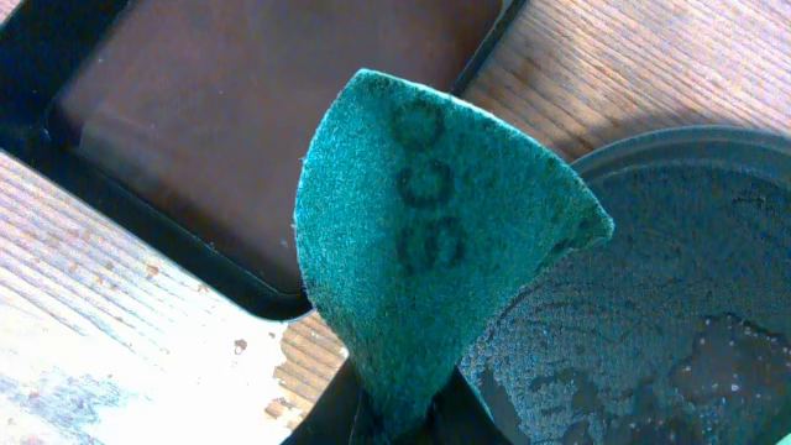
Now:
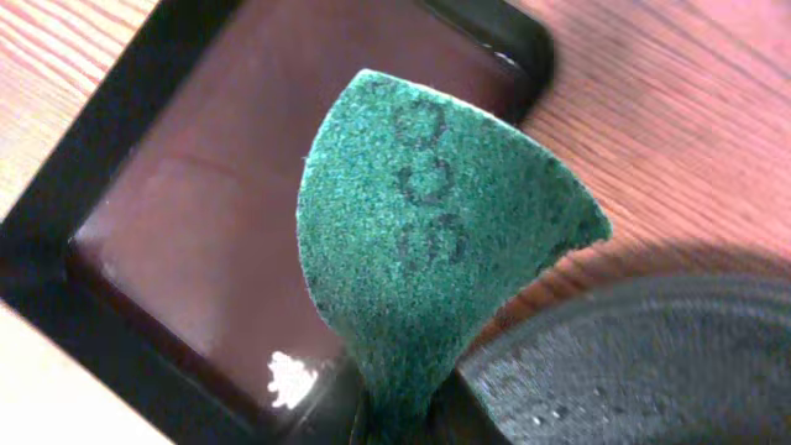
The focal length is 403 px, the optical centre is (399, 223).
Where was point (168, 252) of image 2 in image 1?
[177, 113]
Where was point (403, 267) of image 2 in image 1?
moved
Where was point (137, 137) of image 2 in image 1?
out of view
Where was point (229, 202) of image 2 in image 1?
[246, 60]
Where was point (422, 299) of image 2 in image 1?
moved
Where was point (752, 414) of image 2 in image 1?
[727, 251]
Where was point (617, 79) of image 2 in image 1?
out of view
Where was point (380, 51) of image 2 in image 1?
out of view
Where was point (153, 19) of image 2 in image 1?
out of view
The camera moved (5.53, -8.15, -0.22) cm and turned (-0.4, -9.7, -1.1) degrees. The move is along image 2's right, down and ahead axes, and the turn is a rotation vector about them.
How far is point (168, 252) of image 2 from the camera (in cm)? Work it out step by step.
In image 1: (177, 113)
Lens distortion: small
With the camera's turn undone = (177, 113) rotated by (0.4, 9.7, 1.1) degrees = (261, 115)
Parallax in y = 115 - 252 = -137 px
Pixels from centre = 115 - 223 = -108 px
Depth = (focal length * move down - pixels from centre * move ahead) / parallax = (403 * (-8.15) - (-108) * (-0.22)) / (-137) = (-3284.45 - 23.76) / (-137) = -3308.21 / (-137) = 24.1 cm
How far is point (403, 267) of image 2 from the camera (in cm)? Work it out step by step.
In image 1: it moved, so can't triangulate
Depth ~ 6.7 cm
